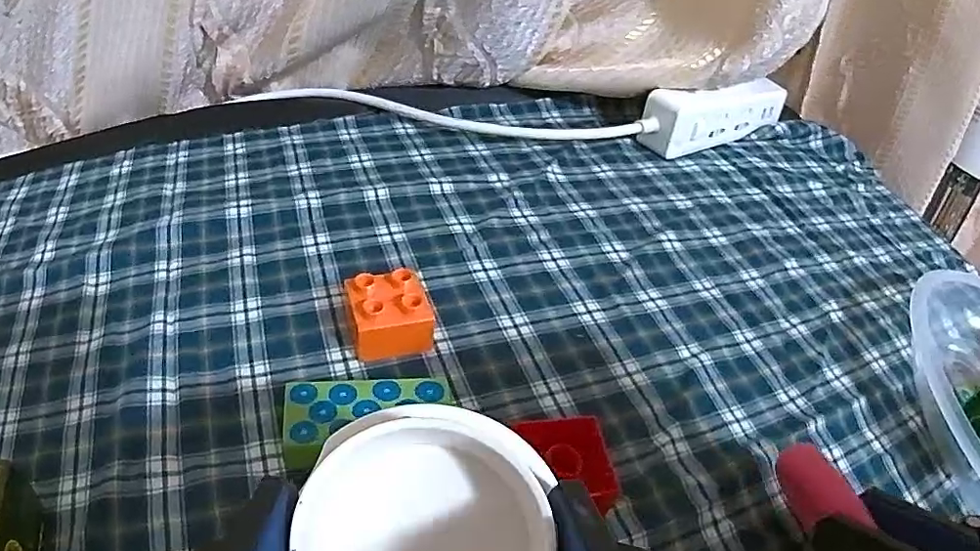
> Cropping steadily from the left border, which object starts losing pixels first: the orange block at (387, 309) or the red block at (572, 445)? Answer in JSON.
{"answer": "the orange block"}
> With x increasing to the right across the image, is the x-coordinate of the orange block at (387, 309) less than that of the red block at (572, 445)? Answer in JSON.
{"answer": "yes"}
